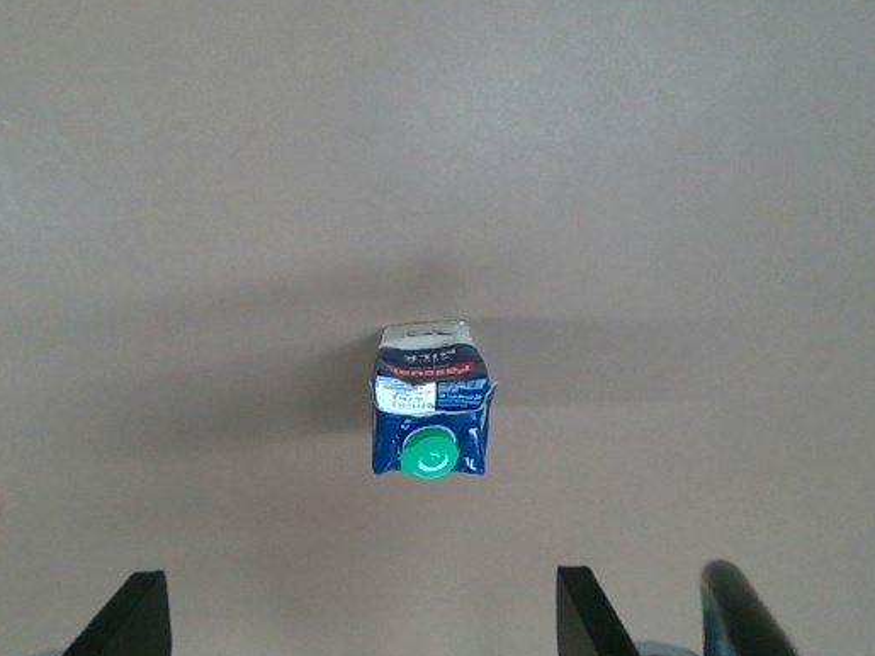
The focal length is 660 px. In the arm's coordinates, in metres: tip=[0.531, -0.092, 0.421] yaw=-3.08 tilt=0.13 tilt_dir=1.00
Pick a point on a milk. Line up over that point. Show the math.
Milk: at (434, 403)
Going straight down, the gripper lands at: (427, 299)
Error right in the picture ≈ 0.011 m
Error up in the picture ≈ -0.029 m
Picture right, in the arm's axes = (cos(yaw), sin(yaw)) = (cos(-3.08), sin(-3.08)) = (-0.998, -0.062)
Picture up, in the arm's axes = (-sin(yaw), cos(yaw)) = (0.062, -0.998)
Move = error right × picture right + error up × picture up = 0.011 × (-0.998, -0.062) + (-0.029) × (0.062, -0.998) = (-0.013, 0.028) m
New position = tip + move = (0.531, -0.092) + (-0.013, 0.028) = (0.518, -0.064) m
Length of the move = √((-0.013)² + 0.028²) = 0.031 m
Lined up to begin with (within 0.02 m)? 0.031 ≥ 0.02, so no
